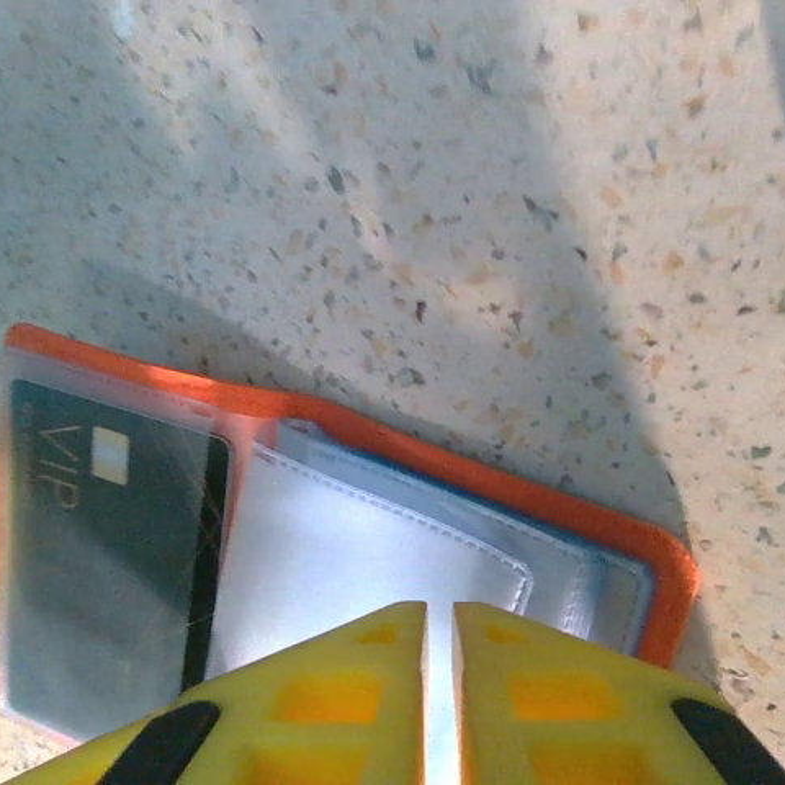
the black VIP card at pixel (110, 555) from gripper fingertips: 8 cm
